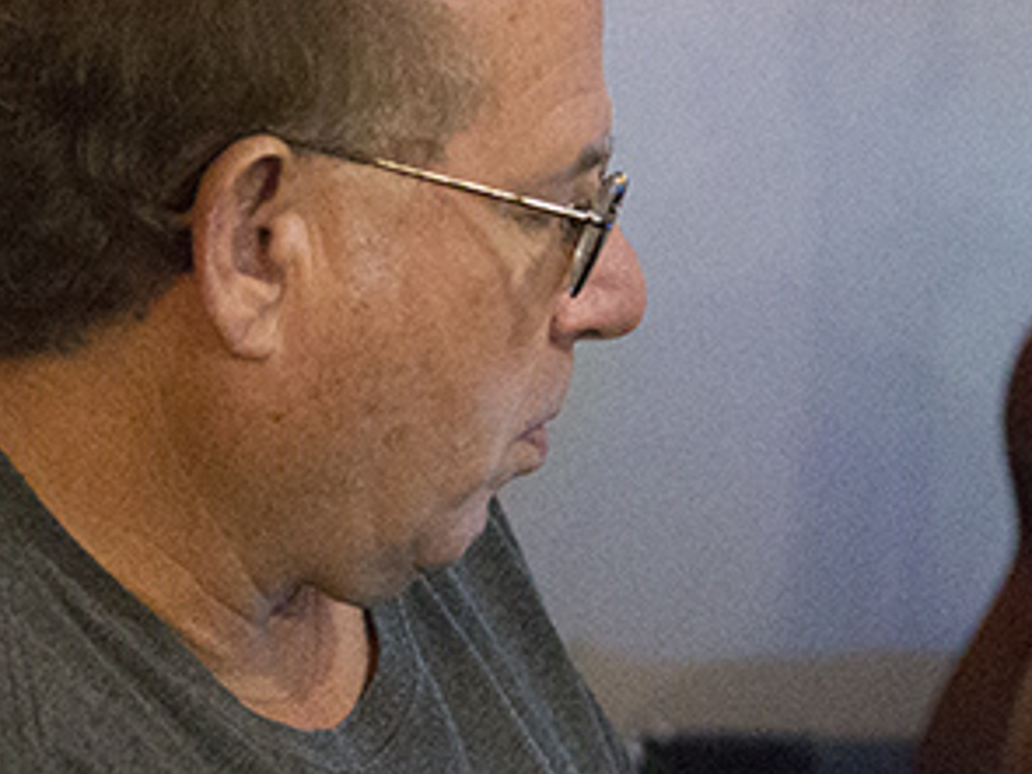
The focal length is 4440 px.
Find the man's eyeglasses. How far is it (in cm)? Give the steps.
Pixel: (543, 208)
Edges: (292, 141), (610, 232)
Span in pixels = sqrt((610 - 292)**2 + (232 - 141)**2) = 331 px
Real span ~ 13.7 cm
Distance from the camera = focal length * real span / span in pixels = 4440 * 13.7 / 331 = 183.8 cm
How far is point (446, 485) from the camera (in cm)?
184.4
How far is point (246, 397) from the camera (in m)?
1.80
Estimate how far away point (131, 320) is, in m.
1.81
